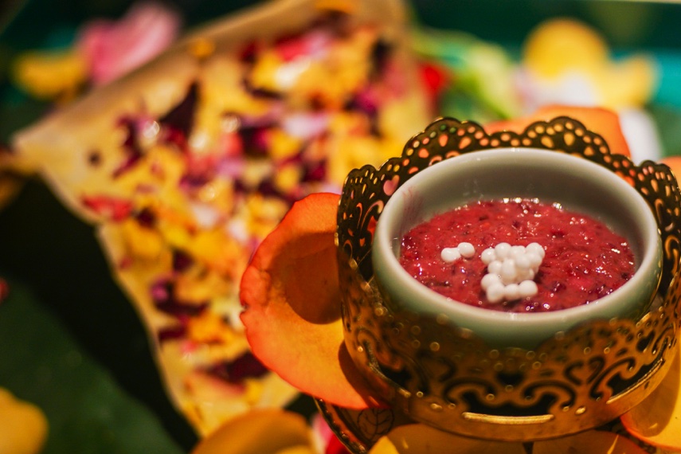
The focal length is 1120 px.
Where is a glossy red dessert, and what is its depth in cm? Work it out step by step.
Location: (523, 225)
Opposite edges: (402, 247), (633, 260)
Size in pixels = √((633 - 402)² + (260 - 247)²) = 231 px
True size ≈ 5.0 cm
Distance = focal length × true size / size in pixels = 1120 × 5.0 / 231 = 24.2 cm
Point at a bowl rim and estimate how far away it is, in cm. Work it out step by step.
Location: (503, 317)
Opposite edges: (372, 250), (659, 248)
Size in pixels = √((659 - 372)² + (250 - 248)²) = 287 px
True size ≈ 5.8 cm
Distance = focal length × true size / size in pixels = 1120 × 5.8 / 287 = 22.6 cm
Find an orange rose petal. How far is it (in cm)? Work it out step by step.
Location: (303, 306)
Opposite edges: (288, 212), (315, 395)
Size in pixels = √((315 - 288)² + (395 - 212)²) = 185 px
True size ≈ 4.0 cm
Distance = focal length × true size / size in pixels = 1120 × 4.0 / 185 = 24.2 cm
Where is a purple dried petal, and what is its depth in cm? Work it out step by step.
Location: (237, 369)
Opposite edges: (205, 372), (267, 368)
Size in pixels = √((267 - 205)² + (372 - 368)²) = 62 px
True size ≈ 1.8 cm
Distance = focal length × true size / size in pixels = 1120 × 1.8 / 62 = 32.5 cm
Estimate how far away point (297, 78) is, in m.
0.417
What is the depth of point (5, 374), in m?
0.353
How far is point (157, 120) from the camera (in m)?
0.402
